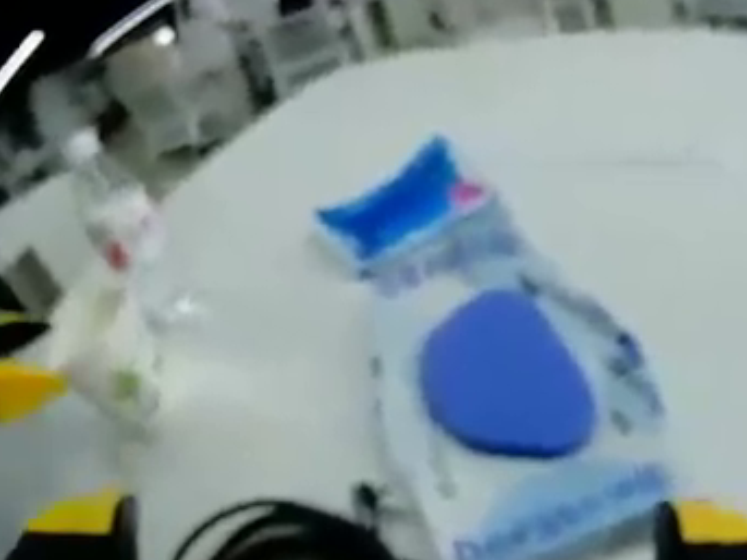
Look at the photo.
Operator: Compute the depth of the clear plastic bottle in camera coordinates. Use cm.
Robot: The distance between the lens and the clear plastic bottle is 31.0cm.
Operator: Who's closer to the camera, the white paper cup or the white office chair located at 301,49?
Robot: Of the two, the white paper cup and the white office chair located at 301,49, the one nearest the camera is the white paper cup.
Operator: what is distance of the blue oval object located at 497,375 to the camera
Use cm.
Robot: The camera sees the blue oval object located at 497,375 at a depth of 21.7cm.
